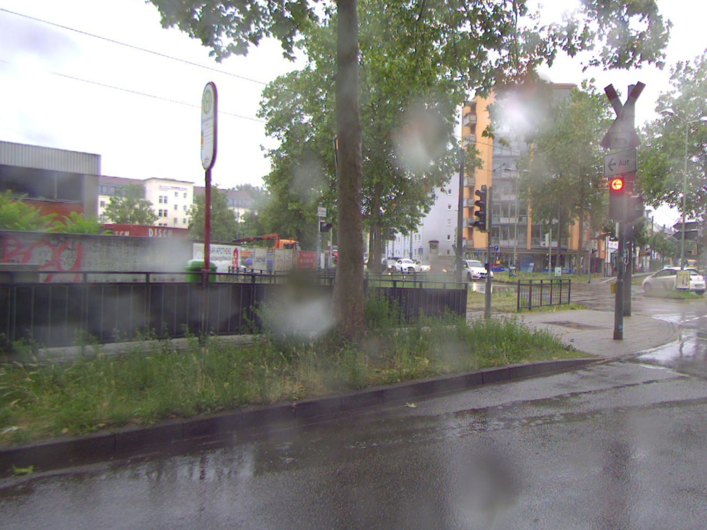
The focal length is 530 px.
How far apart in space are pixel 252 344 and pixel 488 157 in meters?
62.9

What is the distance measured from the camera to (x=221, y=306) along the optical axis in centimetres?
781

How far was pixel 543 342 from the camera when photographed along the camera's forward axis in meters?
8.43

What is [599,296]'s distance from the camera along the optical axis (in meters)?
10.3

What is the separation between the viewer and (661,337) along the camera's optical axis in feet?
32.8

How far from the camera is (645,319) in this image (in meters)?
12.8

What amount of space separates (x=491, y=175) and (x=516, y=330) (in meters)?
59.8

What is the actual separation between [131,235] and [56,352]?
12300 millimetres

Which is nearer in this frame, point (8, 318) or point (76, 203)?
point (8, 318)

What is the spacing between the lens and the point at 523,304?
16653mm

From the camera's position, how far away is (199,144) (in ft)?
25.4

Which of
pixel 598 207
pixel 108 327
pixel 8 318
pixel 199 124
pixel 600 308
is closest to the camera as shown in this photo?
pixel 8 318

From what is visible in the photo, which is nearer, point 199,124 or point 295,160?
point 199,124

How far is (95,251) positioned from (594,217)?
1462 cm

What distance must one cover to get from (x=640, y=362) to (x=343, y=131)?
5343 millimetres

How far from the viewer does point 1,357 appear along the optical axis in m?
6.39

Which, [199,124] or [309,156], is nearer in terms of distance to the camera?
[199,124]

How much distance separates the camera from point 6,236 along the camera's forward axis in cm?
1540

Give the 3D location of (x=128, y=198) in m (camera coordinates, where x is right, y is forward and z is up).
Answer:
(-23.11, 58.13, 6.63)

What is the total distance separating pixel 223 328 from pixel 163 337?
815 mm

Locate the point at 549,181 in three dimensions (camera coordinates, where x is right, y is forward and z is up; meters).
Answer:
(18.73, 48.68, 7.61)

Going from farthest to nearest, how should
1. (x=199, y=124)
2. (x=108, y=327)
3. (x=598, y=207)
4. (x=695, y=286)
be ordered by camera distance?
(x=695, y=286) > (x=598, y=207) > (x=199, y=124) > (x=108, y=327)

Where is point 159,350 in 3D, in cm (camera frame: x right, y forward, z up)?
(-237, 692, -102)
